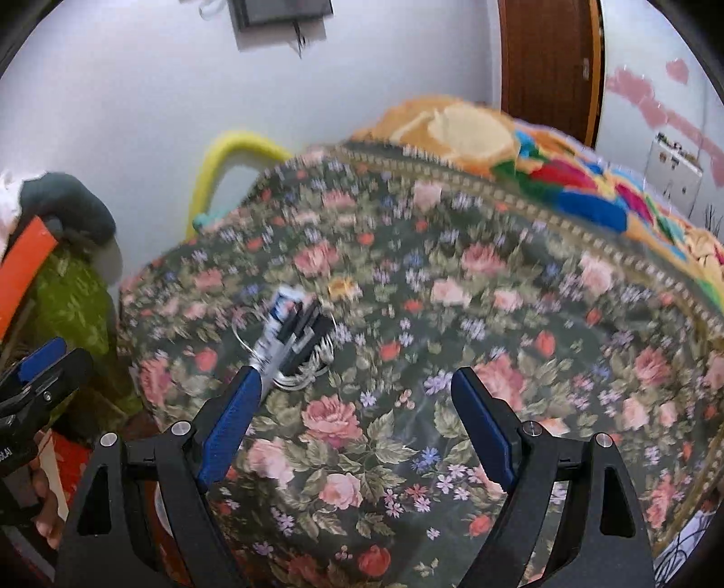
Prompt: Checking: how far is the point at 414,267 from my camera right now?
A. 6.3 inches
B. 66.3 inches
C. 30.2 inches
D. 13.8 inches
Response: D

Prompt: Which is closest to the camera between the point at 150,493 and the point at 443,337?
A. the point at 443,337
B. the point at 150,493
Response: A

Prompt: Which is the closer of the two, the point at 263,232 or the point at 369,115?
A. the point at 263,232
B. the point at 369,115
Response: A

Prompt: If I'm looking through this camera, how far away is the point at 175,220?
A. 77.4 inches
B. 169.2 inches
C. 35.4 inches
Response: C

Prompt: What's the camera's distance to the point at 395,99?
A. 21.8 inches
B. 76.2 inches
C. 50.3 inches
D. 33.1 inches
Response: C

